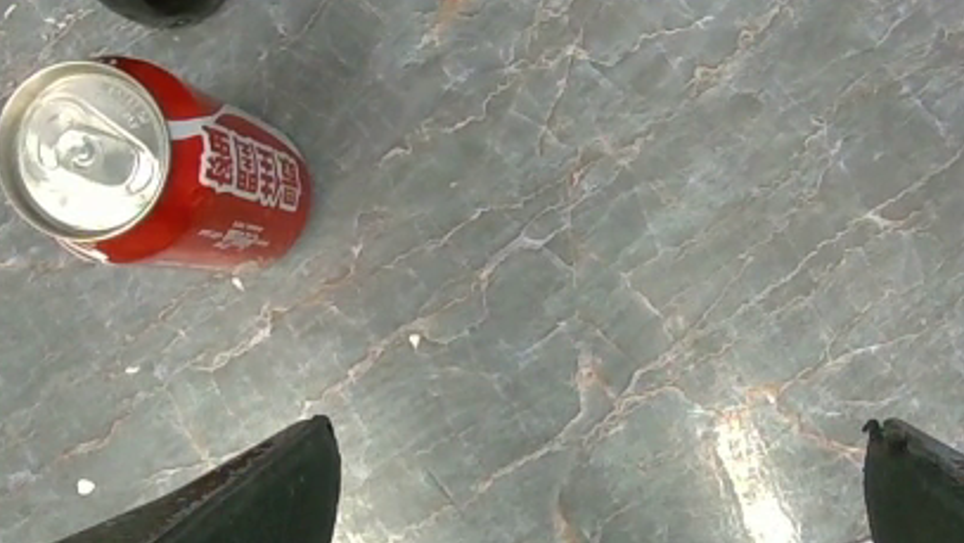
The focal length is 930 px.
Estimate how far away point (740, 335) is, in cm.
38.6
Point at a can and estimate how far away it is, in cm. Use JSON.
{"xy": [126, 164], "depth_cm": 27.3}
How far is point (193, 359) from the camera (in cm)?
39.2
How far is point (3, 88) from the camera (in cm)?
38.9
